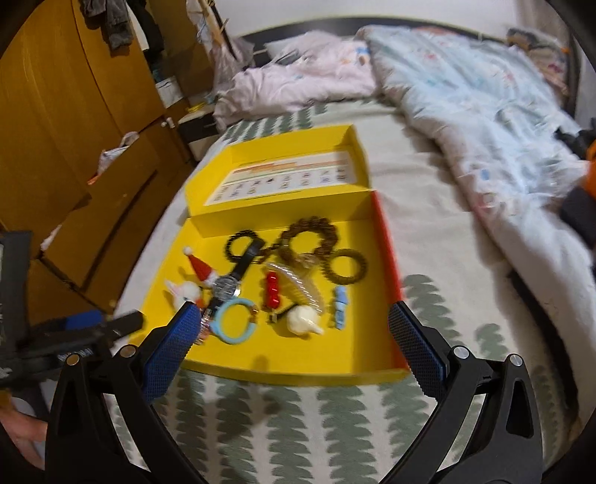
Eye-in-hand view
Could you tell me whether the white garlic-shaped clip at column 303, row 318 would fit into a gap 14mm wide? Reply YES or NO.
NO
Which one is deeper in the image, the red bead stick or the yellow box at column 357, row 353?
The red bead stick
How much distance lies between the white garlic-shaped clip at column 303, row 318 and the red bead stick at column 272, row 301, point to point in millimetres? No need to be exact.
About 55mm
